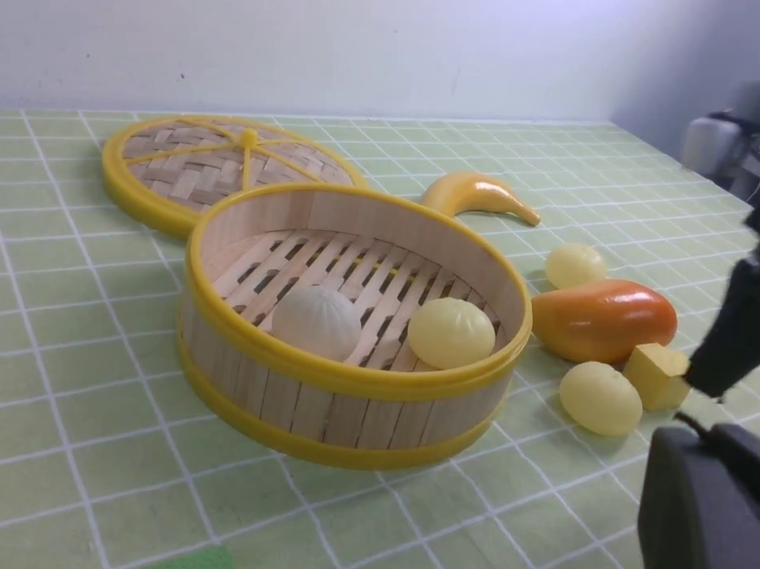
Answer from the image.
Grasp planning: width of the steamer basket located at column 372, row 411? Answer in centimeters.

roughly 19.4 centimeters

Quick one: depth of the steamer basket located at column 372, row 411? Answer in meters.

The depth is 0.380 meters.

